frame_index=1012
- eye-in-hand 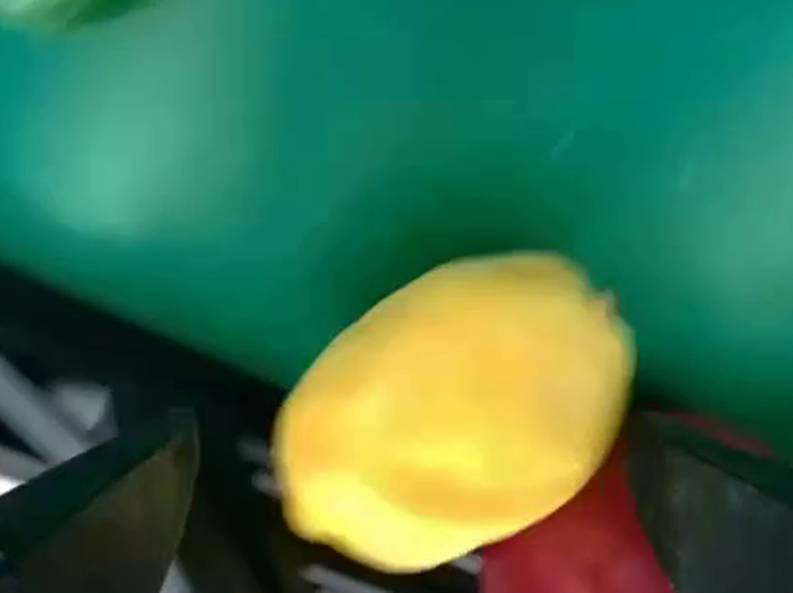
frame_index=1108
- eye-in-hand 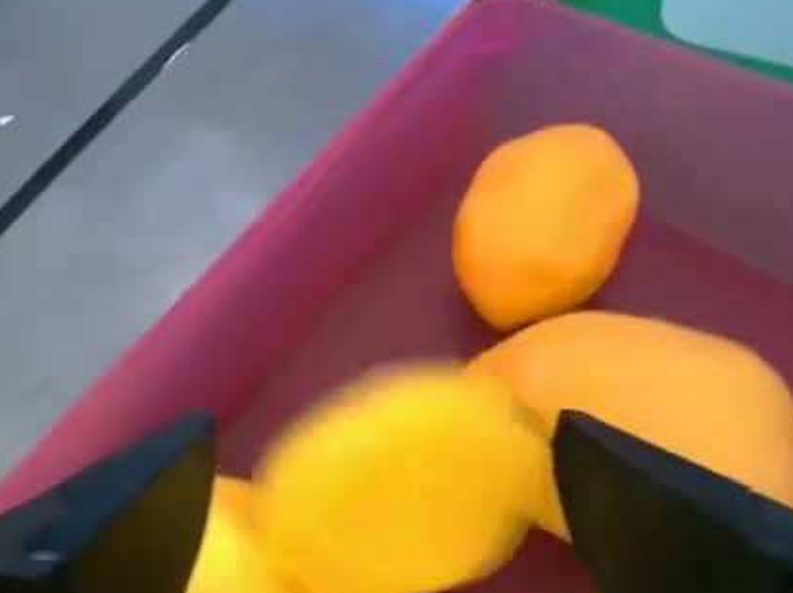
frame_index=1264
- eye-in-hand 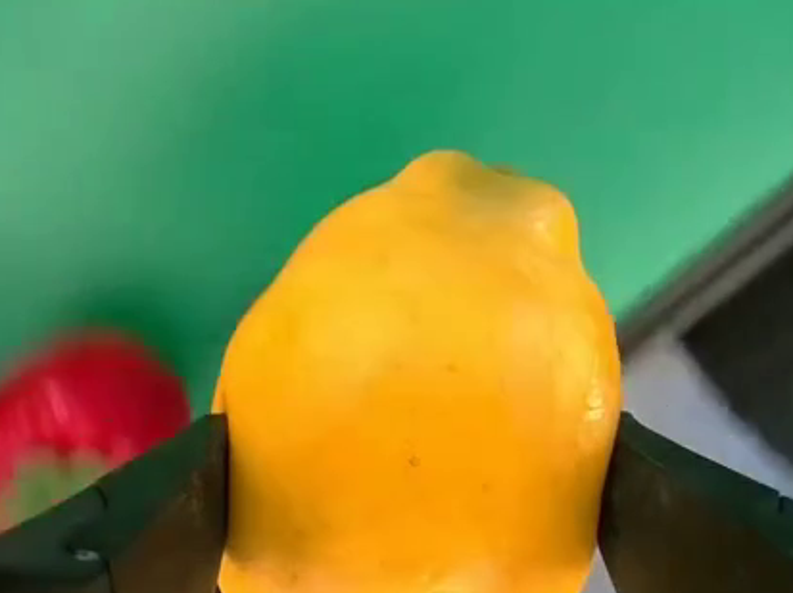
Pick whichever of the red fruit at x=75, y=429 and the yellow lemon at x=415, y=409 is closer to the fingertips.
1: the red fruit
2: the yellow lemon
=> 2
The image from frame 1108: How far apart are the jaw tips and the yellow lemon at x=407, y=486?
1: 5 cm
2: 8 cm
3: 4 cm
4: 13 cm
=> 3
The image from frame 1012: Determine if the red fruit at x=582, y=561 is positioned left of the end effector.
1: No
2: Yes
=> 1
